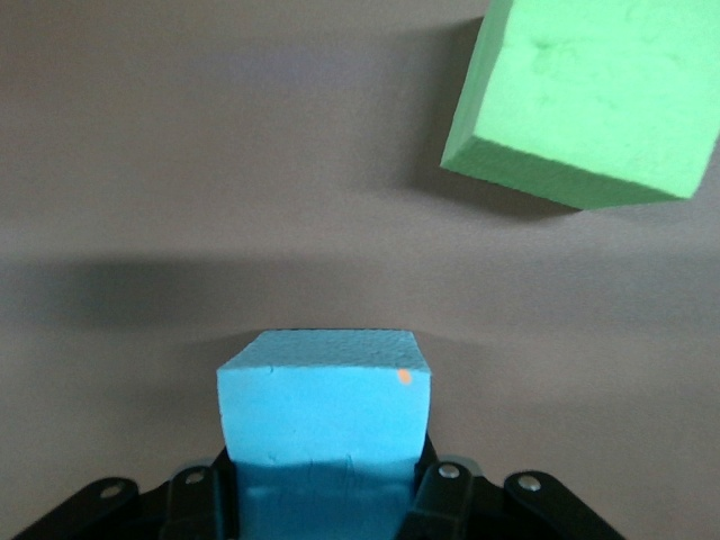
[request] Work out how far point (492,88) is from the camera's viewpoint. (in inches) Answer in a sentence.
[reply] From the viewpoint of this photo, point (492,88) is 4.4 inches away.
[request] How far is the green block at (586,101) from me, looking through this camera in inches? Answer in a sentence.
[reply] From the viewpoint of this photo, the green block at (586,101) is 4.3 inches away.
[request] Depth of the light blue block at (326,412) from the viewer in inches? Answer in a sentence.
[reply] In this image, the depth of the light blue block at (326,412) is roughly 4.6 inches.
